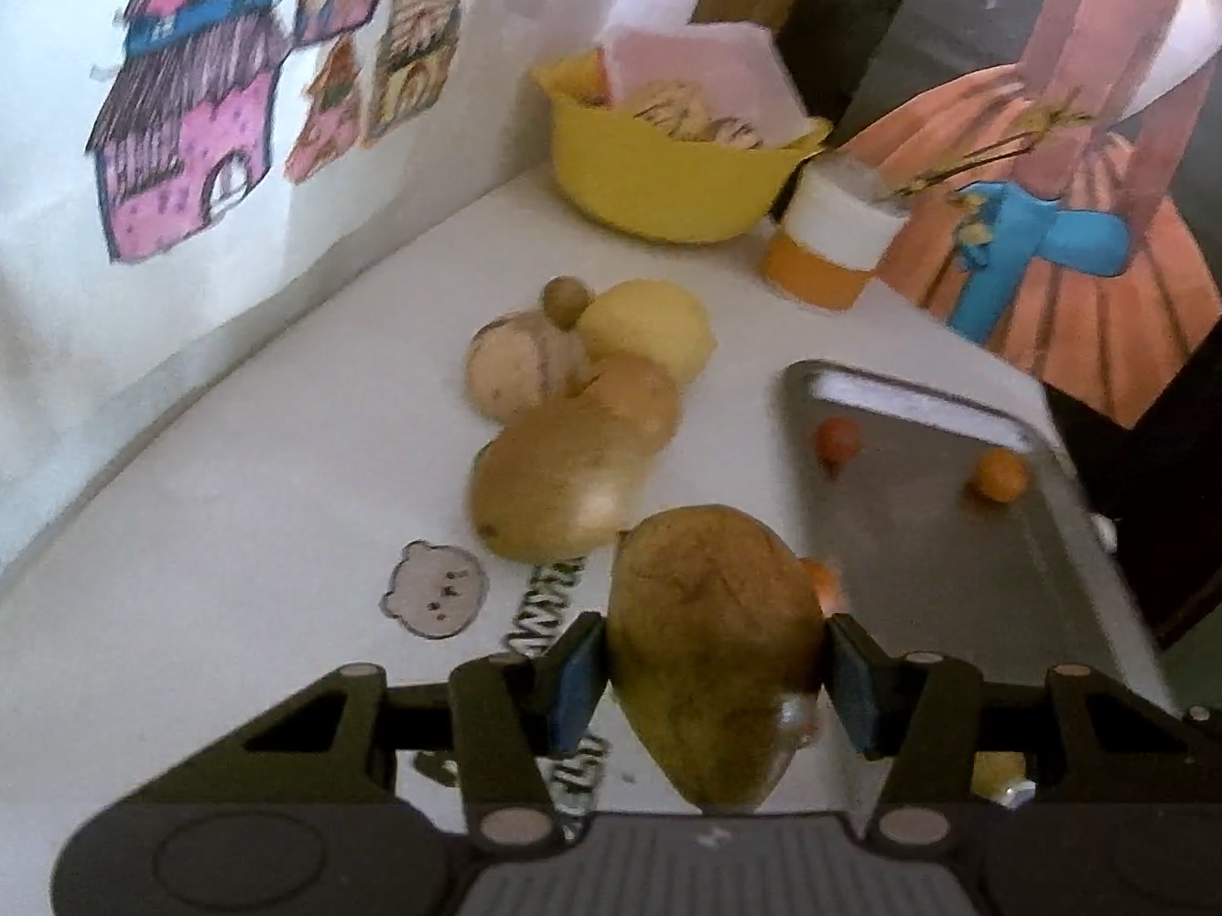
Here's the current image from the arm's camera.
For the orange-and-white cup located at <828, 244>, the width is 7.5 cm.
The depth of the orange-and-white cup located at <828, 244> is 44.9 cm.
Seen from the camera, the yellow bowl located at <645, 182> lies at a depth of 40.4 cm.
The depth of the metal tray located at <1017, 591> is 32.8 cm.
